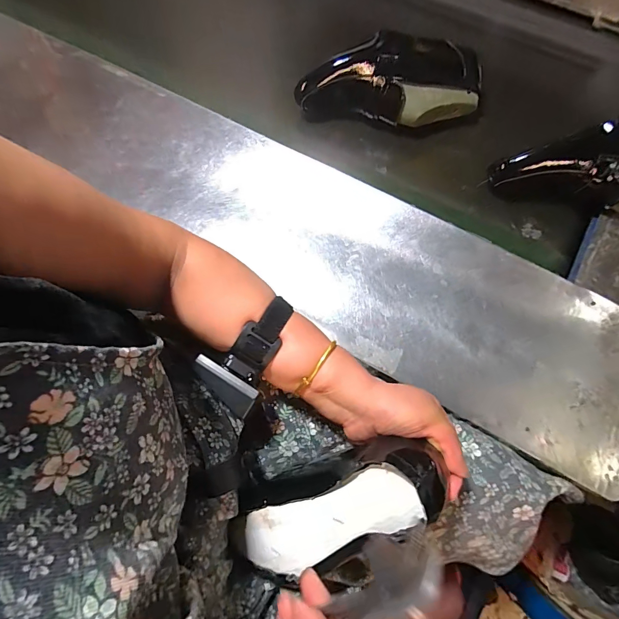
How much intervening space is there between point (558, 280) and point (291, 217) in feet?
1.185

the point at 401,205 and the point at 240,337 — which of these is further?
the point at 401,205

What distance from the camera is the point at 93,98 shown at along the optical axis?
582 mm

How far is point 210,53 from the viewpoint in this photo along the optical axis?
103.4cm

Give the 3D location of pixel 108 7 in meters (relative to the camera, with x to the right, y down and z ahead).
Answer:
(-0.504, -0.757, 0.915)

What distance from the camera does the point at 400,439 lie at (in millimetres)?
306

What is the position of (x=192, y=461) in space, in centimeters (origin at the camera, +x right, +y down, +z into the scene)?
(-10.1, 13.2, 31.7)

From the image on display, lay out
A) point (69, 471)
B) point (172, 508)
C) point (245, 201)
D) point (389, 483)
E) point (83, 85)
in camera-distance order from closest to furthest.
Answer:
point (69, 471) < point (172, 508) < point (389, 483) < point (245, 201) < point (83, 85)

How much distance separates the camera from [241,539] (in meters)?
0.381

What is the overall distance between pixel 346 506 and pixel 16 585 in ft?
0.749

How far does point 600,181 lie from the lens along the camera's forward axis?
1.527 ft

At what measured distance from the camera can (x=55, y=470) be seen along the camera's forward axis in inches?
6.54

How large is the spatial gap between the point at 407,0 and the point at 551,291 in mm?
677

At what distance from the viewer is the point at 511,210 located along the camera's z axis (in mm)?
531

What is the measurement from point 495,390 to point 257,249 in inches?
14.08

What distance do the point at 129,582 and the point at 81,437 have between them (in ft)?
0.256

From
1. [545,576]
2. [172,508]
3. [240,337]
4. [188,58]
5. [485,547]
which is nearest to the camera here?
[172,508]

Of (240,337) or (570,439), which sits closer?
(240,337)

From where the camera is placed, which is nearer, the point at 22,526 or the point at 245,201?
the point at 22,526

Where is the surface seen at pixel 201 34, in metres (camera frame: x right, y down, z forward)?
(-0.289, -0.738, 0.978)

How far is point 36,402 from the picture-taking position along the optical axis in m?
0.158

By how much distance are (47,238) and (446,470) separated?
0.332m

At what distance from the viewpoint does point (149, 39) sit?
997 mm
